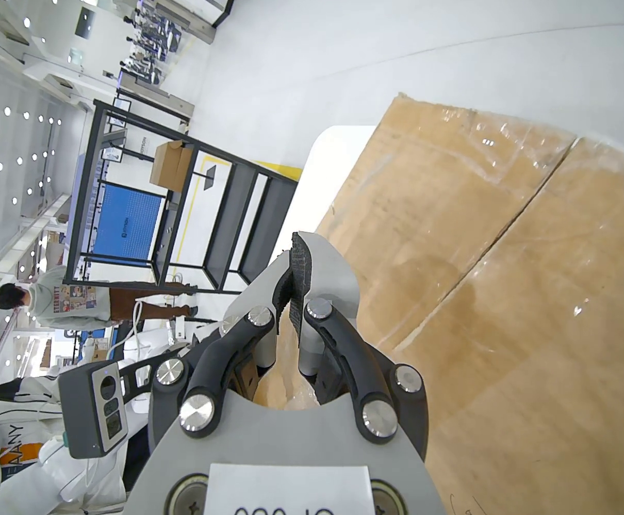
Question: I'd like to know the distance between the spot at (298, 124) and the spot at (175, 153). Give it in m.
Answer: 0.834

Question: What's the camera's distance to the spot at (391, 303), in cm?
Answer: 15.7

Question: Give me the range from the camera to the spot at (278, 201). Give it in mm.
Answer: 1509

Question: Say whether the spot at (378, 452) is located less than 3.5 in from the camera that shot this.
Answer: Yes.

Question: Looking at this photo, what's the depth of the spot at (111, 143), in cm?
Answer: 203.9

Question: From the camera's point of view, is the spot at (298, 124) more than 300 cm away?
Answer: No.

